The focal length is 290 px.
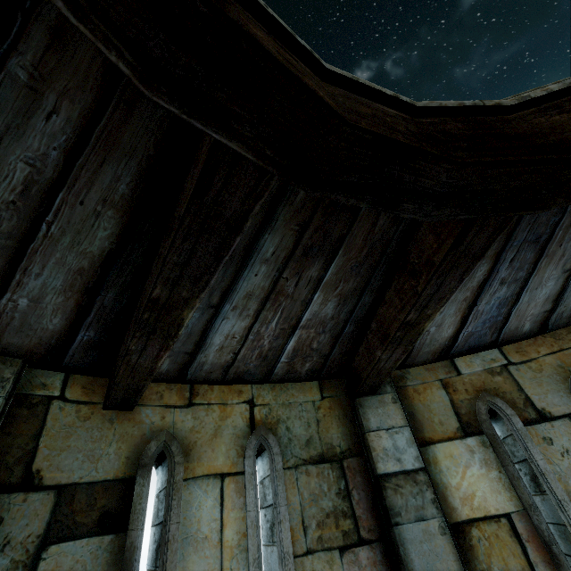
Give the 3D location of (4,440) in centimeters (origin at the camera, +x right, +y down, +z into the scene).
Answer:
(-193, 107, 197)

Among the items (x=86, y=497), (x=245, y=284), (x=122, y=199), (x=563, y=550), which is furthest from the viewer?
(x=563, y=550)

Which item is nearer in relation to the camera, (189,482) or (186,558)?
(186,558)

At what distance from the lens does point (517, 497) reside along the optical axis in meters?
2.63

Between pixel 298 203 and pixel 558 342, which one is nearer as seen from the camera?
pixel 298 203

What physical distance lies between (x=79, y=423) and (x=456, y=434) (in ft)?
11.7

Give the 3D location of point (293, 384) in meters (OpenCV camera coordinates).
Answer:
(0.09, 1.15, 3.30)

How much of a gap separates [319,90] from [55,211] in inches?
48.7

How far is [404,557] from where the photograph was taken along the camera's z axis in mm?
2363

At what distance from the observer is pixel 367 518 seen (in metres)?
2.60

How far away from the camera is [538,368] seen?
313 cm

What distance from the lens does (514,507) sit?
259 centimetres

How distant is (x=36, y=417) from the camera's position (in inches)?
84.1

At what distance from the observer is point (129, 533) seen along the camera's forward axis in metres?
2.06

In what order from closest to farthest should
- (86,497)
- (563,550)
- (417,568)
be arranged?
(86,497) < (417,568) < (563,550)

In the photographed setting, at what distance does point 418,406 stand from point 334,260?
7.90 feet

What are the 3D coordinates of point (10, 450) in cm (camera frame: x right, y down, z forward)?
(-189, 113, 196)

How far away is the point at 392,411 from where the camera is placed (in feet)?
10.1

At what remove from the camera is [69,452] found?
7.06 ft

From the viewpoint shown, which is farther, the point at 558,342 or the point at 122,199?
the point at 558,342

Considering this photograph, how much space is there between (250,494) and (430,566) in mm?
1569

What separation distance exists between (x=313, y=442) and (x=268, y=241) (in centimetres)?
234

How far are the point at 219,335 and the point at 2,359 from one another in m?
1.56
